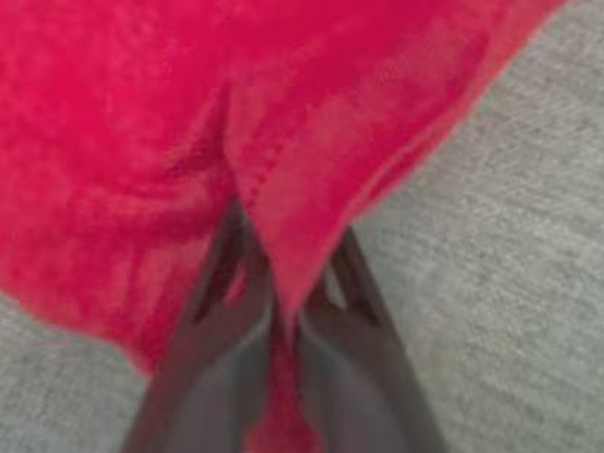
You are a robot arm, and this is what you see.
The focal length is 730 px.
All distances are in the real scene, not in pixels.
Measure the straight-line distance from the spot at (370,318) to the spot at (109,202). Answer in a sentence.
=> The spot at (109,202) lies at a distance from the spot at (370,318) of about 1.6 in.
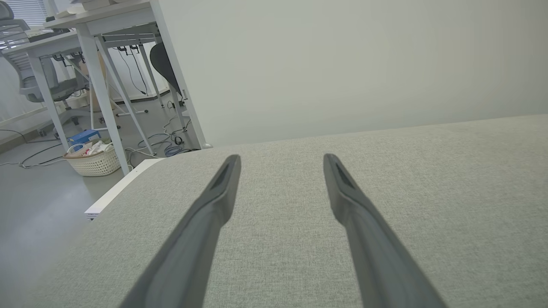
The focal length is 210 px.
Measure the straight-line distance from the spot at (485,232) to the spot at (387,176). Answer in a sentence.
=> The spot at (387,176) lies at a distance from the spot at (485,232) of about 4.9 in.
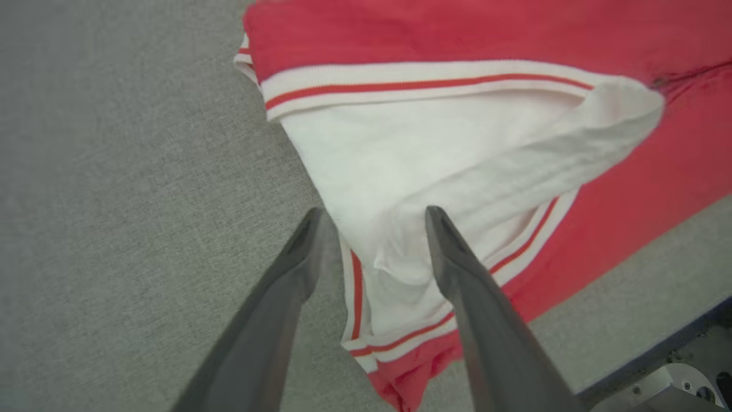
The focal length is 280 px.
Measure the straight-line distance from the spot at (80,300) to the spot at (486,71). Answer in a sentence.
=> The spot at (486,71) lies at a distance from the spot at (80,300) of about 9.0 in.
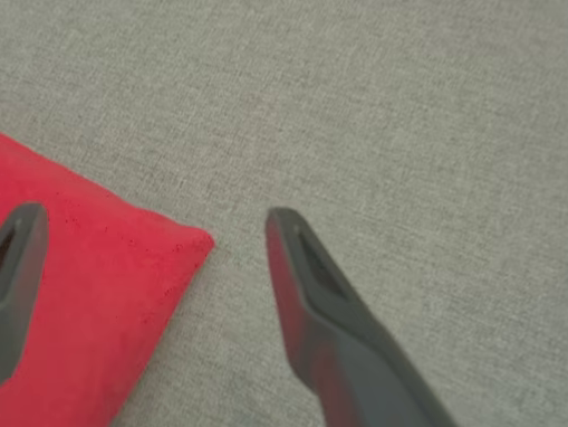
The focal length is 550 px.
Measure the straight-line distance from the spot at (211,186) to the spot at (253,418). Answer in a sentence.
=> The spot at (253,418) lies at a distance from the spot at (211,186) of about 3.9 in.
